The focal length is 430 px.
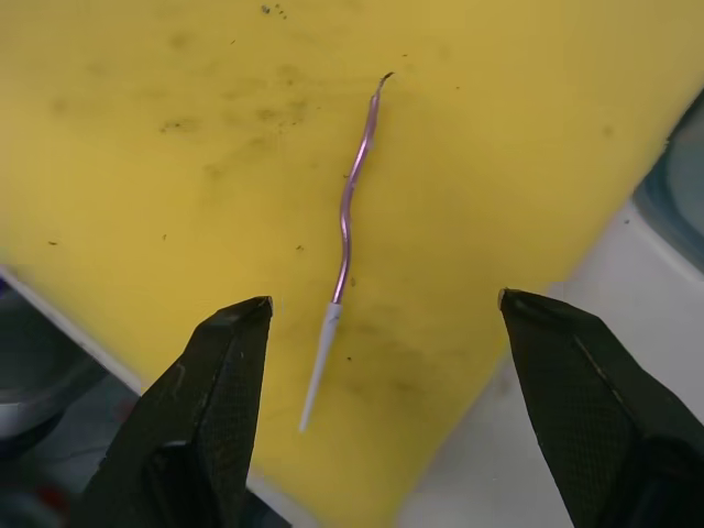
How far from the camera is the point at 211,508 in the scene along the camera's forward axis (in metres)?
0.062

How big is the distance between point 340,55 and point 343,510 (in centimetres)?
16.1

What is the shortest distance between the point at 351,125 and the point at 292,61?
0.031 meters

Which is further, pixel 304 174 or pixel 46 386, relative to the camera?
pixel 46 386

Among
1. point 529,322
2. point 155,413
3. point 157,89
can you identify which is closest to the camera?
point 155,413

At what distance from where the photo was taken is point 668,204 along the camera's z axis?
164 millimetres

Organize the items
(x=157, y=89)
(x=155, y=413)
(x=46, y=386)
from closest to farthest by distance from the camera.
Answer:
(x=155, y=413), (x=157, y=89), (x=46, y=386)

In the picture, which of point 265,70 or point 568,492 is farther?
point 265,70

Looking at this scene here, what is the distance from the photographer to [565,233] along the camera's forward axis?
0.154 metres

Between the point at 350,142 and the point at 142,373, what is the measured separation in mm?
108

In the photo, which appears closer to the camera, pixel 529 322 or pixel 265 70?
pixel 529 322

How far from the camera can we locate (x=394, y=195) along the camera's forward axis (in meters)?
0.151

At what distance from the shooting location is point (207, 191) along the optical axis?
148 millimetres

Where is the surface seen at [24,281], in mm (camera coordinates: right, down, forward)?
(-112, 7, 147)

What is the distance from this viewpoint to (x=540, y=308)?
0.286ft

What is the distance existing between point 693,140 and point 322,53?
0.135 m

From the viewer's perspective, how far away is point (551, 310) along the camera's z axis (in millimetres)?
83

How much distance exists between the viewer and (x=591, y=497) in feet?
0.222

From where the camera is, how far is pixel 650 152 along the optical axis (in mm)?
159

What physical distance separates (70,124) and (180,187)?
0.043m

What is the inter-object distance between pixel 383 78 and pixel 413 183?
38 mm

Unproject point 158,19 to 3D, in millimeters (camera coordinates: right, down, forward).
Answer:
(-66, -83, 147)

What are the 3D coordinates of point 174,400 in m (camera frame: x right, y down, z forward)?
(-0.026, 0.021, 0.064)
